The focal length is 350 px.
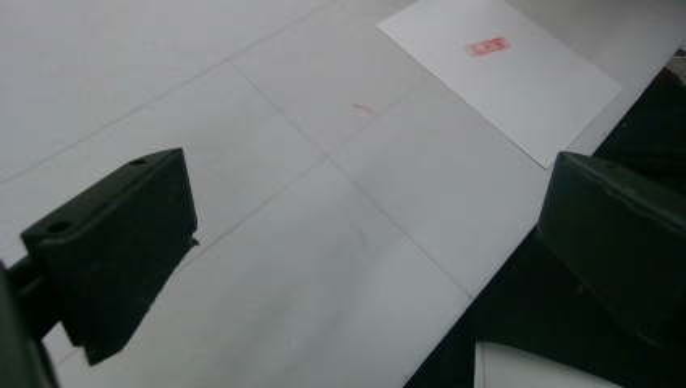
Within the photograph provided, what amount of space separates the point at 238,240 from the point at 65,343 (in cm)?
8.0

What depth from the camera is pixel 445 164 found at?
20.3cm

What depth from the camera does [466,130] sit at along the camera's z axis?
0.216 m

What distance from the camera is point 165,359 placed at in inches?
5.73

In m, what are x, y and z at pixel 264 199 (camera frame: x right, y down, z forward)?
(-0.040, 0.003, 0.181)

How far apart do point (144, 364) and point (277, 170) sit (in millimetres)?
106

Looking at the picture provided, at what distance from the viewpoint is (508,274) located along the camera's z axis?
0.205m

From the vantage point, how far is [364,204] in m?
0.187

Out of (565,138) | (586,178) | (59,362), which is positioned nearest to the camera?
(586,178)

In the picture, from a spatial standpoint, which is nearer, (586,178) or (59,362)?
(586,178)

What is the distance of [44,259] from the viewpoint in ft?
0.173

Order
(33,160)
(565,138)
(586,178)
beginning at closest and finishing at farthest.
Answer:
(586,178) → (33,160) → (565,138)

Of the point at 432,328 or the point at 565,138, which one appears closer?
the point at 432,328

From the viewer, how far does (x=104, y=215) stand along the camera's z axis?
6.0 centimetres

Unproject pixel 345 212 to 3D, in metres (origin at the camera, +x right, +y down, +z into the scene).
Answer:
(0.002, 0.010, 0.183)

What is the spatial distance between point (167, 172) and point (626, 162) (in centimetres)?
28.3

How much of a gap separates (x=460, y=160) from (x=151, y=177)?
6.82 inches

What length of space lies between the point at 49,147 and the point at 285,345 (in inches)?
6.19

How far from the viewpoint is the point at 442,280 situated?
17.4 cm

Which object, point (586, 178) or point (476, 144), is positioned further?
point (476, 144)

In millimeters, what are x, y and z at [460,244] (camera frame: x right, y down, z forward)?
(62, 27, 183)

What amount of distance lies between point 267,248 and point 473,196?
0.379 feet

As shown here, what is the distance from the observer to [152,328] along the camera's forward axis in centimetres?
15.0
